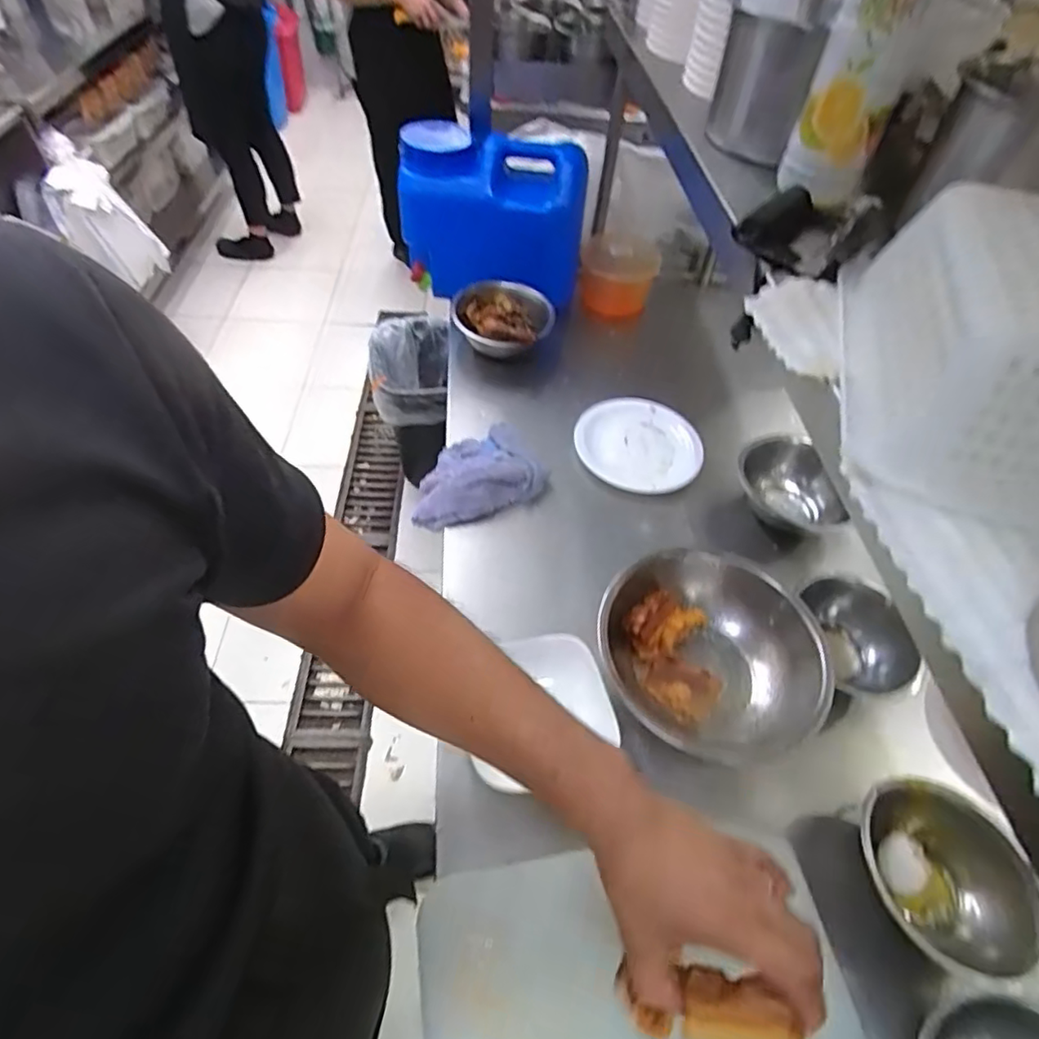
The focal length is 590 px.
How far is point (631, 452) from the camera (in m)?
0.861
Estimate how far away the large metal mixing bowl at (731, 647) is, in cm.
64.1
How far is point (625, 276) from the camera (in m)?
1.032
